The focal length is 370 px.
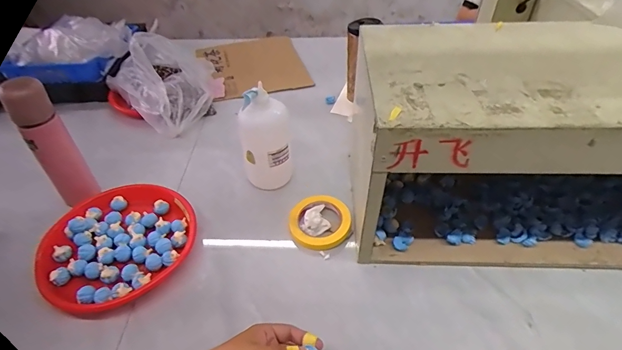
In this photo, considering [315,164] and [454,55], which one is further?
[315,164]

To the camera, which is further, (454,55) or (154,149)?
(154,149)

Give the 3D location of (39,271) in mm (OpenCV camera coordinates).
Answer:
(-431, 154, 575)

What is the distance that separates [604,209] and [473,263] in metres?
0.264

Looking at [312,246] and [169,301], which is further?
[312,246]

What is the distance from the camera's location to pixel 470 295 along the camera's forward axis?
0.578m

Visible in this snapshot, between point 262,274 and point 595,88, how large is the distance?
1.705 ft

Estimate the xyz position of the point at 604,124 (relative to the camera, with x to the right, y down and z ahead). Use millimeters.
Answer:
(325, -57, 426)

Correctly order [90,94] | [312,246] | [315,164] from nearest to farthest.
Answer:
[312,246], [315,164], [90,94]

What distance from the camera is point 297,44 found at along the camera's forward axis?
119.1 cm

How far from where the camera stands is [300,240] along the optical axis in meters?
0.639

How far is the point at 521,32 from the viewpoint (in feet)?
1.919

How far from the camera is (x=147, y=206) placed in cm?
67.7

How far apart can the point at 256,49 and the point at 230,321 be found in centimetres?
94.3

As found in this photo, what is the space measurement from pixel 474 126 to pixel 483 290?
11.28 inches

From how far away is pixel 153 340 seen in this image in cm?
52.0

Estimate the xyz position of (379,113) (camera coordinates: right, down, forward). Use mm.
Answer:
(83, -74, 452)

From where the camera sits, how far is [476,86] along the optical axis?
0.486 m

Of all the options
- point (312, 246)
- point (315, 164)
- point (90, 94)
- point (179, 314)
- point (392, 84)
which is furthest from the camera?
point (90, 94)

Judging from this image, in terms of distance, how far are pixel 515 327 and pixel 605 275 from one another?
0.595ft

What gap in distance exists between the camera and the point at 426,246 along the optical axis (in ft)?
2.046

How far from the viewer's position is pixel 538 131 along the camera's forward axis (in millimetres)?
430

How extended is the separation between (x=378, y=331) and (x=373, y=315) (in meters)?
0.023
